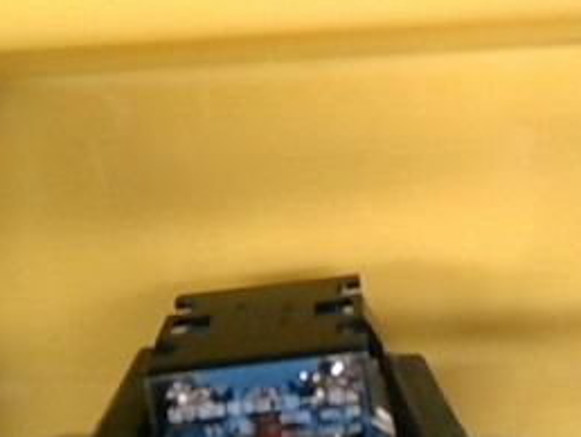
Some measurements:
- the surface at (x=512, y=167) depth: 16 centimeters
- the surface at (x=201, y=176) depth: 16 centimeters
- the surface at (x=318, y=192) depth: 16 centimeters
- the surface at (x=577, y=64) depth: 15 centimeters
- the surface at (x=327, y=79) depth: 16 centimeters
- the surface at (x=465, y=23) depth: 13 centimeters
